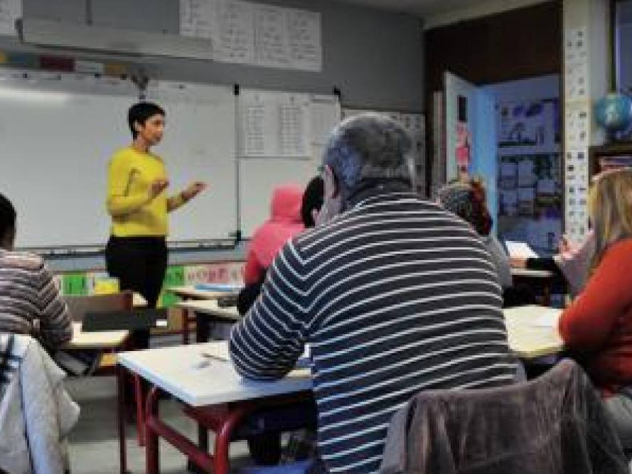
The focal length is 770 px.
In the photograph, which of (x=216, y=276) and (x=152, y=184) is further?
(x=216, y=276)

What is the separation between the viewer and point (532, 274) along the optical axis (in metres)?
5.20

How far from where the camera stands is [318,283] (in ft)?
4.59

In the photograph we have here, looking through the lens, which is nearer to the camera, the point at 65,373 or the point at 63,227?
the point at 65,373

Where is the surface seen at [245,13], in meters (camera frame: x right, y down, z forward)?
(-0.56, -1.78, 6.08)

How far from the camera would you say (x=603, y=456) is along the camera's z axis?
135 cm

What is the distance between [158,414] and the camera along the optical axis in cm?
211

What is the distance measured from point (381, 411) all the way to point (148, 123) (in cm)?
336

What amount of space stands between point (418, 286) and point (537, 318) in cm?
144

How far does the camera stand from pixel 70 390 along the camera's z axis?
15.0ft

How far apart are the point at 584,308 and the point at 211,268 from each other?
4.20m

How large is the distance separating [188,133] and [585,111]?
122 inches

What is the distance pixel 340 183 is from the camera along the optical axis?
157 centimetres

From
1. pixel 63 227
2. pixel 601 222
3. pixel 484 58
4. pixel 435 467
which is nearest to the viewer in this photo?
pixel 435 467

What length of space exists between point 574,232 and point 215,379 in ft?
15.9

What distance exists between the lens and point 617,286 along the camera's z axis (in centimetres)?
201

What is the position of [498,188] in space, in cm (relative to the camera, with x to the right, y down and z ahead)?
(191, -51, 800)

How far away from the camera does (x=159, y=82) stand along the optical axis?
569 cm

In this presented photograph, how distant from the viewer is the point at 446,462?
1.14m

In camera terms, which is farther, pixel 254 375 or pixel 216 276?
pixel 216 276

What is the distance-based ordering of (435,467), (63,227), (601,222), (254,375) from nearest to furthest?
1. (435,467)
2. (254,375)
3. (601,222)
4. (63,227)

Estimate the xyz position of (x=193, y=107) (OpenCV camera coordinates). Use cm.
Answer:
(-93, -98, 585)

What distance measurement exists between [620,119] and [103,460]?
14.4 ft
